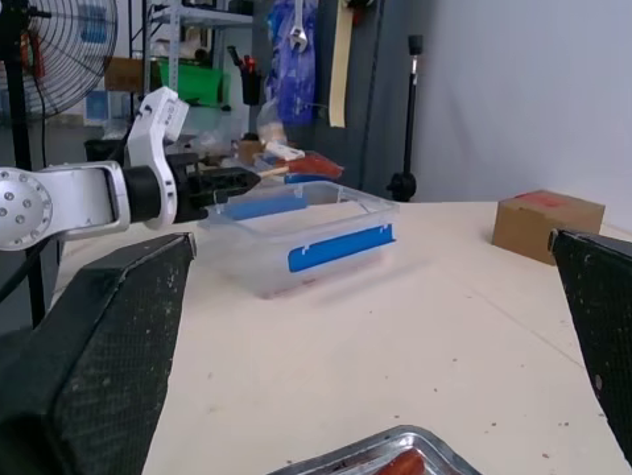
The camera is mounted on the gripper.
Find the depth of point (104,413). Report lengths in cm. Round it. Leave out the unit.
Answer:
7
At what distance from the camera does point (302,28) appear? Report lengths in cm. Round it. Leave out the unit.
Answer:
128
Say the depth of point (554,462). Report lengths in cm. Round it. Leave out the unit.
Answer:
31
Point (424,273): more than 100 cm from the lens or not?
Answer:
No.
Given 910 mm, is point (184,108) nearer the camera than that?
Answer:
Yes.
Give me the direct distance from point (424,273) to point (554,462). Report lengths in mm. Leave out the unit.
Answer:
296
